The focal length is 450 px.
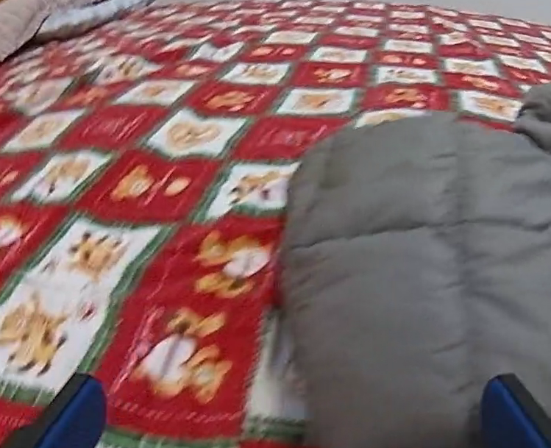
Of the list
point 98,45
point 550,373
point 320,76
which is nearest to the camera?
point 550,373

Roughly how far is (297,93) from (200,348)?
1.174ft

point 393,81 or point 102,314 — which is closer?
point 102,314

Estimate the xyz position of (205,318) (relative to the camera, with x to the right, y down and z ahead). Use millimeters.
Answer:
(-37, 49, 229)

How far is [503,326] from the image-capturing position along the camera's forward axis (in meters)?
0.128

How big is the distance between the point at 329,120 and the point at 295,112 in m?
0.041

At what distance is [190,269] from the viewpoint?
0.262 m

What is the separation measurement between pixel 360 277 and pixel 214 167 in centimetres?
23.0

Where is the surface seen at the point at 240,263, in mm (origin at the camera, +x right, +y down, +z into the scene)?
(-21, 23, 263)

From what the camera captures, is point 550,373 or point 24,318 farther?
point 24,318

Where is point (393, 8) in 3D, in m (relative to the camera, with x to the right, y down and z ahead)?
(0.297, -0.559, 1.038)

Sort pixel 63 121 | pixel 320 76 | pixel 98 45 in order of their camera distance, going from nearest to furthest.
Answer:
pixel 63 121 < pixel 320 76 < pixel 98 45

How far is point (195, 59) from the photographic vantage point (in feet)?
2.078

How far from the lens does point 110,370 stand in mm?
202

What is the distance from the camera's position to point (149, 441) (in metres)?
0.168

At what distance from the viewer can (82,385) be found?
0.099 meters

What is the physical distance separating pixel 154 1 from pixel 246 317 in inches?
56.92

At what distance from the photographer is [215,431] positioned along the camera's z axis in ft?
0.563

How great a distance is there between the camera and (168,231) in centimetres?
29.5

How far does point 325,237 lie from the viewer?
181 millimetres

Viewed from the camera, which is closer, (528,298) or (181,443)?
(528,298)

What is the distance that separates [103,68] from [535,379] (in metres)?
0.659

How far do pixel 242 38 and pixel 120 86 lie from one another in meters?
0.259
